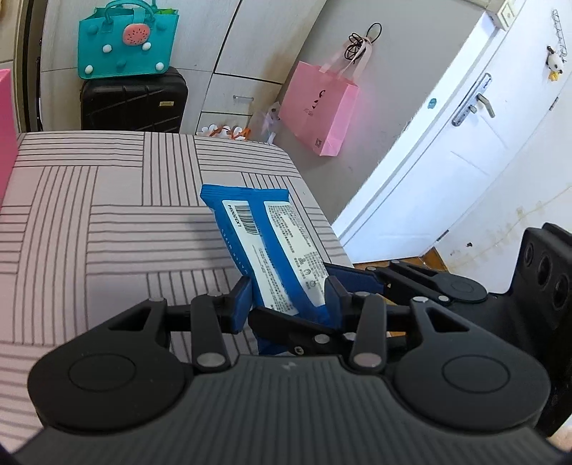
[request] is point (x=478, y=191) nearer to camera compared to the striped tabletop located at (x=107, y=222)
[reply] no
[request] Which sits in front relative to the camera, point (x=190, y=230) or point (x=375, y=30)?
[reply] point (x=190, y=230)
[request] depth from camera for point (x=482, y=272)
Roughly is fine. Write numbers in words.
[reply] one hundred twenty-four centimetres
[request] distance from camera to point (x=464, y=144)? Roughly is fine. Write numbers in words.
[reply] seventy-nine centimetres
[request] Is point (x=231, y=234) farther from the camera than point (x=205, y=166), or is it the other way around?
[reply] point (x=205, y=166)
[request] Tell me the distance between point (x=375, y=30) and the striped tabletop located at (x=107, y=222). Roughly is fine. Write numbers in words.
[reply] ninety-three centimetres
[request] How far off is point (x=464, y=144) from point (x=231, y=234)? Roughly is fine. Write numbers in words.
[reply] ninety-six centimetres
